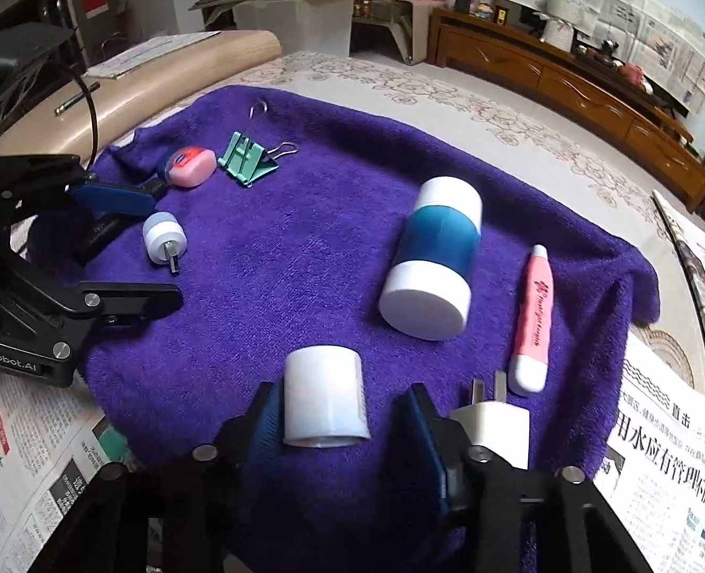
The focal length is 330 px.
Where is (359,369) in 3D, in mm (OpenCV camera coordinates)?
(3, 29, 112)

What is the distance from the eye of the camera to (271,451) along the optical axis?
89 mm

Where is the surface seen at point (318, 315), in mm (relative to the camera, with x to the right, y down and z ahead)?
(-15, 13, 146)

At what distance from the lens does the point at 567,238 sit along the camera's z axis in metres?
0.15

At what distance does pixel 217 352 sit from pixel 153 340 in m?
0.04

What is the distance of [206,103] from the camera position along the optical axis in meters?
0.23

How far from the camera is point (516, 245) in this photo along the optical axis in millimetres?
174

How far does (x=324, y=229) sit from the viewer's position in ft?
0.58

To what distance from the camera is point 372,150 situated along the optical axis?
20.4 centimetres

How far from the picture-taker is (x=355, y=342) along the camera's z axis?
0.14m

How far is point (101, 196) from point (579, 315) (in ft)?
0.91

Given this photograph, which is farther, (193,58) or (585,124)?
(585,124)

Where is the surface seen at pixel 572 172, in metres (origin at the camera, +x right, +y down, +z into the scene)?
(0.208, -0.111, 0.246)

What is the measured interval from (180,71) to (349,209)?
0.33 meters

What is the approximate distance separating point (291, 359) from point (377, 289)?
0.06 m

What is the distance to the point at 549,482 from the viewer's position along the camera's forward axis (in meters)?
0.07

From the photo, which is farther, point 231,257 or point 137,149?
point 137,149

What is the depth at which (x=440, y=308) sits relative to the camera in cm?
11.8

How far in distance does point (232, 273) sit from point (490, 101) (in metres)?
0.35

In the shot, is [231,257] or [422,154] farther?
[422,154]

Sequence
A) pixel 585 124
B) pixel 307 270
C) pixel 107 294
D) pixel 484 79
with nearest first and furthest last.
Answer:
pixel 107 294 → pixel 307 270 → pixel 585 124 → pixel 484 79

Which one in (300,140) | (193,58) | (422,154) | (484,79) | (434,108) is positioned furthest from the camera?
(484,79)

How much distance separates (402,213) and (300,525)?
16.5 cm
